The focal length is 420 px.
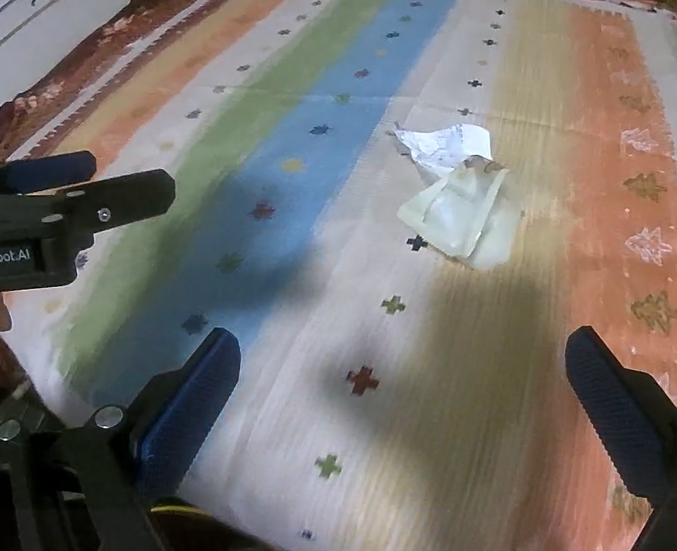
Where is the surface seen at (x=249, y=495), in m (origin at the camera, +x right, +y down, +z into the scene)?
(-0.063, 0.145, 0.241)

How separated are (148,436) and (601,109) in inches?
19.09

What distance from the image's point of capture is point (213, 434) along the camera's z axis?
0.863 ft

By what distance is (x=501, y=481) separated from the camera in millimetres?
208

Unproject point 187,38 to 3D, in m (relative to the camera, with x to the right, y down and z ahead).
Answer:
(-0.319, -0.450, 0.684)

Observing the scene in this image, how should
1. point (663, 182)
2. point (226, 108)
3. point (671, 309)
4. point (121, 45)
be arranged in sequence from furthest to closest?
point (121, 45)
point (226, 108)
point (663, 182)
point (671, 309)

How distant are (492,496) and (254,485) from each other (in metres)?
0.147

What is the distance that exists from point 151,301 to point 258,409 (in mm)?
146

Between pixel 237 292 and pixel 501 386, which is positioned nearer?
pixel 501 386

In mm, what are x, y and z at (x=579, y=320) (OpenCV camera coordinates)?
(164, 36, 252)

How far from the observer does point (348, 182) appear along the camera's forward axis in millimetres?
368

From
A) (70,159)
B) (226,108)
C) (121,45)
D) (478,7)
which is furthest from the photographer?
(121,45)

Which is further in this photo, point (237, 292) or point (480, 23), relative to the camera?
point (480, 23)

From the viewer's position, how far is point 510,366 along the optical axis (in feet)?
0.809

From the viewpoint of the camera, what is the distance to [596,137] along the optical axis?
1.118 ft

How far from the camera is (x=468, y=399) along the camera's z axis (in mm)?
241

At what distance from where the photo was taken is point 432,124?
0.388 meters

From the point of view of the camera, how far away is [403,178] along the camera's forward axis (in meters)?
0.357

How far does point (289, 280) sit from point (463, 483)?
7.60 inches

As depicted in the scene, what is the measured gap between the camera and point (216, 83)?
53.3 cm

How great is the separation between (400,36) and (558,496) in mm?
575

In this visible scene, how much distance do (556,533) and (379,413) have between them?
135mm

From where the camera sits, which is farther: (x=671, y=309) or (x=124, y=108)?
(x=124, y=108)
